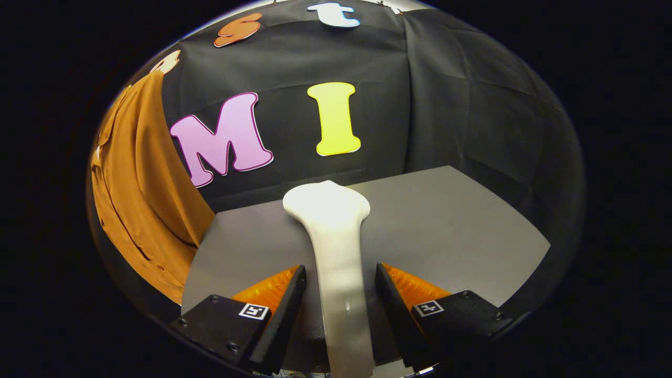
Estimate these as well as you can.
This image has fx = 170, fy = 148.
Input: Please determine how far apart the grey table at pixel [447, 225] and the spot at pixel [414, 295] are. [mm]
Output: 134
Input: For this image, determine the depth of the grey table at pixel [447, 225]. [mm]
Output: 180
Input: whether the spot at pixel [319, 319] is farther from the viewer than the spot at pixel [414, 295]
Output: yes
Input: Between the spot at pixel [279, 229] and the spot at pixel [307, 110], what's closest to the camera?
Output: spot at pixel [279, 229]
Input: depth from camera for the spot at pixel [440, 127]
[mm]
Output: 582
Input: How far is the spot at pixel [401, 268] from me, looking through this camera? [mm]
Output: 143
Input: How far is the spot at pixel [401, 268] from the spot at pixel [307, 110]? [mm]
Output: 610
